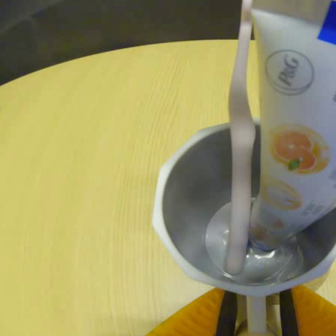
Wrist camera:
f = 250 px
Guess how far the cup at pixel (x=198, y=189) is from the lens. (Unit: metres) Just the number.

0.132

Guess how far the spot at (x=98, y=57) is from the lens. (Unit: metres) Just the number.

0.478

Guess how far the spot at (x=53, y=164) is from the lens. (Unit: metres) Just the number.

0.316

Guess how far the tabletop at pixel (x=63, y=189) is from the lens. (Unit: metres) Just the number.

0.288

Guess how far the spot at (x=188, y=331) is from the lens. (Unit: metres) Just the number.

0.081

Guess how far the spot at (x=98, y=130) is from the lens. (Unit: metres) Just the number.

0.327

